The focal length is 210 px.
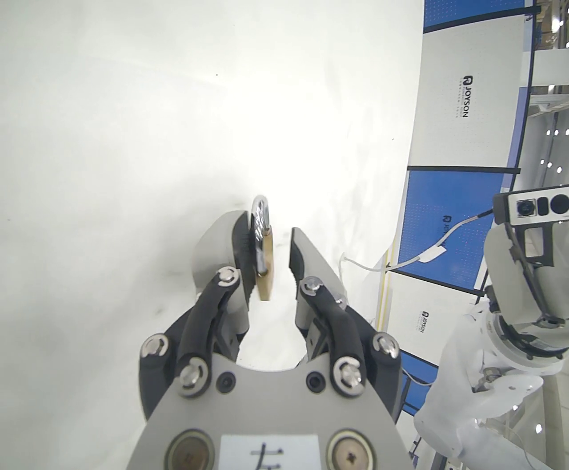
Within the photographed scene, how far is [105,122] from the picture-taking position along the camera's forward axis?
87mm

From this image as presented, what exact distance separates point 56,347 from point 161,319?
48mm

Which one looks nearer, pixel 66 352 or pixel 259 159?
pixel 66 352

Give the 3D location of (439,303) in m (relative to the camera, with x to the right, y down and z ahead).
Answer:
(2.118, 0.886, 2.667)

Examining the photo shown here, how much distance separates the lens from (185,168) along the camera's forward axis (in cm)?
11.6

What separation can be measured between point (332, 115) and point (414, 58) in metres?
0.327

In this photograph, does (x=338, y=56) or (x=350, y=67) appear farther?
(x=350, y=67)

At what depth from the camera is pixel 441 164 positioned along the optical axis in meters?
2.093

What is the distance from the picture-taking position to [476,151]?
1.862 meters

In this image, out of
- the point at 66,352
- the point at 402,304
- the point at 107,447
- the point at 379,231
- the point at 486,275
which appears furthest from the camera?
the point at 402,304

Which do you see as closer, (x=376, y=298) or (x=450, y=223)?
(x=450, y=223)

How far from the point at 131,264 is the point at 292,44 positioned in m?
0.185

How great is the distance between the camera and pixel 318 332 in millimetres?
80

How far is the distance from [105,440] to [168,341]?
4.69 inches

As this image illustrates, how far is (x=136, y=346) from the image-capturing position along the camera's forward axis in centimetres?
11.8

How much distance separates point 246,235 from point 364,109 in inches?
9.60

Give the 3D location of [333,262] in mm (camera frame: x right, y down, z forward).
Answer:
(79, 39, 296)

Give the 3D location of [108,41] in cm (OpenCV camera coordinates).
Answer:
(-7.0, -8.0, 8.0)

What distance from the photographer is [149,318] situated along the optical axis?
12.0 centimetres

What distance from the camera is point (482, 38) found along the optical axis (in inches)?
59.10

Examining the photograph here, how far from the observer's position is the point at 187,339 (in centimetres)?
6.7

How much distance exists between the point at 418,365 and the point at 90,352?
13.973 feet

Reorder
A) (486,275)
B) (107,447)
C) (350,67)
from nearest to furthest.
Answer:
(107,447) < (350,67) < (486,275)
